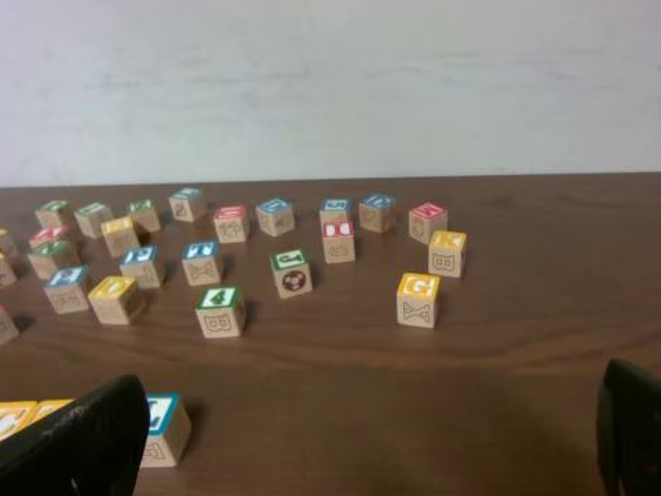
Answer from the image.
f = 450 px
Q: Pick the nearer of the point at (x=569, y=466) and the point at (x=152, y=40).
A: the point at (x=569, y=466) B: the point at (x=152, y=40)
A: A: the point at (x=569, y=466)
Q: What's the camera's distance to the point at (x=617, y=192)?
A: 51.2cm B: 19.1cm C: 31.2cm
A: A: 51.2cm
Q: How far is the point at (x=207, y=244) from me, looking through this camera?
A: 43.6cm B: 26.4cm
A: A: 43.6cm
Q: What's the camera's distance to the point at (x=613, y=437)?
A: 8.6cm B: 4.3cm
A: A: 8.6cm
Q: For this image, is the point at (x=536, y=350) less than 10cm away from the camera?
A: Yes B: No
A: B: No
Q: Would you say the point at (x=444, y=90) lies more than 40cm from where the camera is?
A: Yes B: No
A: A: Yes
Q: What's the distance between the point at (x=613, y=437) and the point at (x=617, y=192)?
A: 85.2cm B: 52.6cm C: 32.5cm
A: B: 52.6cm
